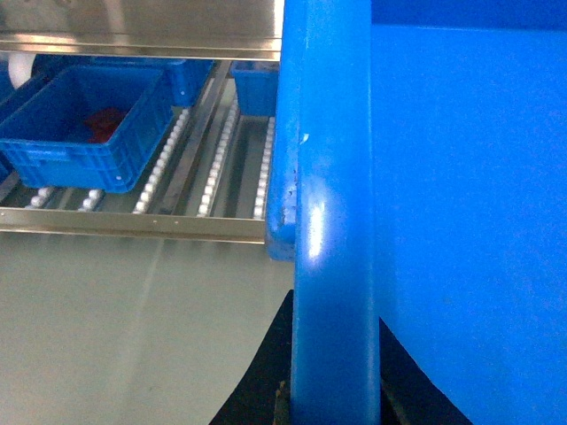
Is the surface at x=134, y=165 or is the surface at x=414, y=189 the farther one from the camera?
The surface at x=134, y=165.
Can you tell how far the surface at x=423, y=119 is from the camera? Roughly is fine.
~25 cm.
Is the surface at x=471, y=276 in excess of 53 cm from the lens? Write 1 for yes and 0 for no.
0
ok so the surface at x=354, y=111 and the surface at x=424, y=240, which one is further away from the camera in this shot
The surface at x=424, y=240.
the depth at the surface at x=492, y=318? Roughly is fine.
~22 cm.
Roughly how far is the surface at x=424, y=240 from the surface at x=354, y=111 in the actual scene? Roughly is fine.
~18 cm.
